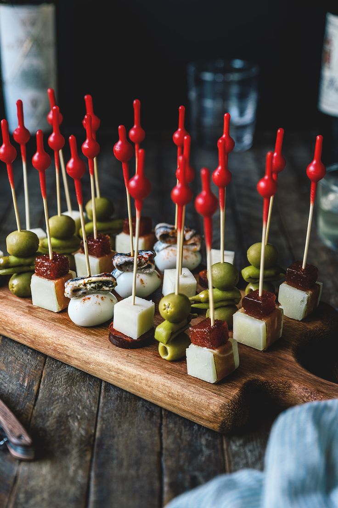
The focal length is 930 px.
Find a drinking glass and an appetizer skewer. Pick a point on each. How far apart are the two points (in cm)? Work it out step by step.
Drinking glass: pixel (222, 99), depth: about 99.5 cm
Appetizer skewer: pixel (299, 271), depth: about 57.9 cm
Gap in the image plane: about 17.7 cm
Depth gap = 99.5 - 57.9 = 41.6 cm
Total distance = sqrt(gap in the image plane^2 + depth gap^2) = sqrt(17.7^2 + 41.6^2) = 45.2 cm
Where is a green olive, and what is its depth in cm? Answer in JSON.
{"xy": [22, 243], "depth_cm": 60.0}
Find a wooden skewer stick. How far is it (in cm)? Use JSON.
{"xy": [206, 211], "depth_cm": 49.8}
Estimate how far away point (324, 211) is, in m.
0.747
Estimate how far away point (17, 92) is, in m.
0.892
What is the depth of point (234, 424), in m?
0.520
